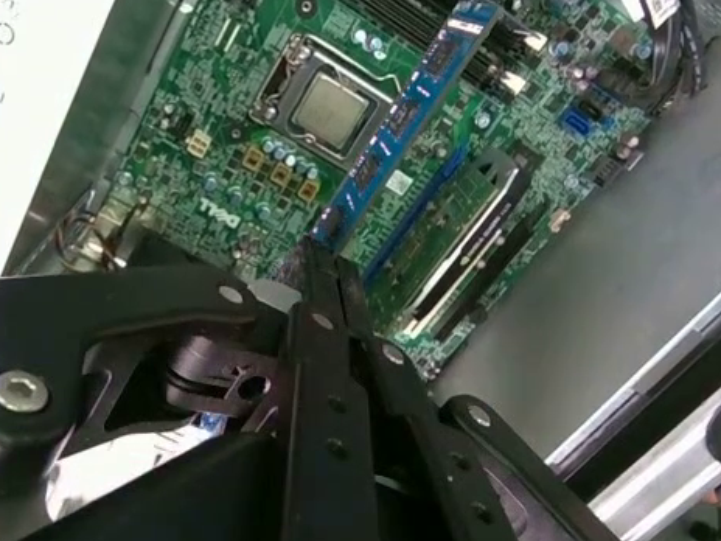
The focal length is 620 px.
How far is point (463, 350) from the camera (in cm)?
40.8
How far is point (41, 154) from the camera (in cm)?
21.2
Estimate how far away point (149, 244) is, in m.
0.32
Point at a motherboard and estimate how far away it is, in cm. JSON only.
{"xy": [300, 50], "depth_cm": 32.3}
